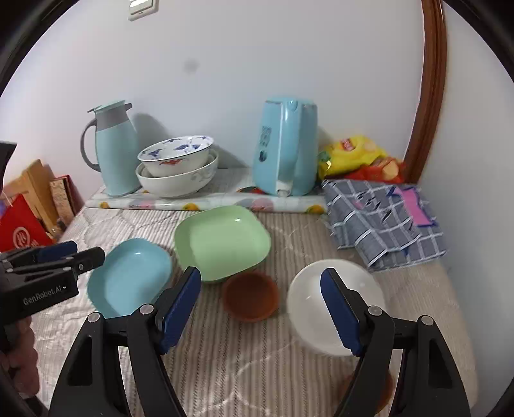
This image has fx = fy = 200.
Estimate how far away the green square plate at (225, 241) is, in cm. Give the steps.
Actual size ≈ 14.6 cm
Opposite edges: (178, 260), (261, 224)
Apparent size = √((261 - 178)² + (260 - 224)²) = 90 px
Distance from the camera = focal length × actual size / apparent size = 200 × 14.6 / 90 = 32.4 cm
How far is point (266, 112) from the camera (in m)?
0.356
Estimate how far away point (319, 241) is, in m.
0.341
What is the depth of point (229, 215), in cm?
36.0
